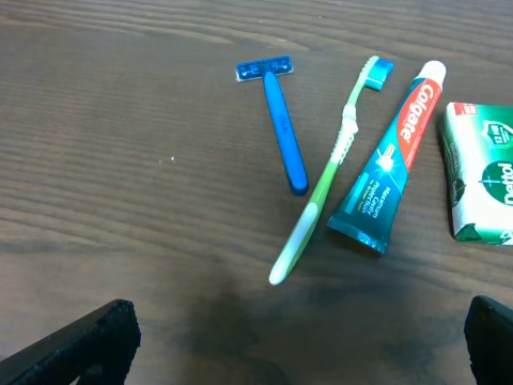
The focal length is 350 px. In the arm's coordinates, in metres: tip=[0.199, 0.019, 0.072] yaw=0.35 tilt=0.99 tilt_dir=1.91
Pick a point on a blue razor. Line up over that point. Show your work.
Blue razor: pixel (263, 68)
Going straight down, the gripper lands at: (288, 351)
Gap right in the picture ≈ -0.021 m
Gap up in the picture ≈ 0.188 m
Picture right, in the arm's axes = (cos(yaw), sin(yaw)) = (cos(0.35), sin(0.35)) = (0.939, 0.343)
Picture up, in the arm's axes = (-sin(yaw), cos(yaw)) = (-0.343, 0.939)
Move = gap right · picture right + gap up · picture up = -0.021 · (0.939, 0.343) + 0.188 · (-0.343, 0.939) = (-0.084, 0.169) m
Goal = tip + move = (0.199, 0.019) + (-0.084, 0.169) = (0.115, 0.188) m
Distance to move = √((-0.084)² + 0.169²) = 0.189 m
Lined up before moving (within 0.02 m)? 0.189 ≥ 0.02, so no
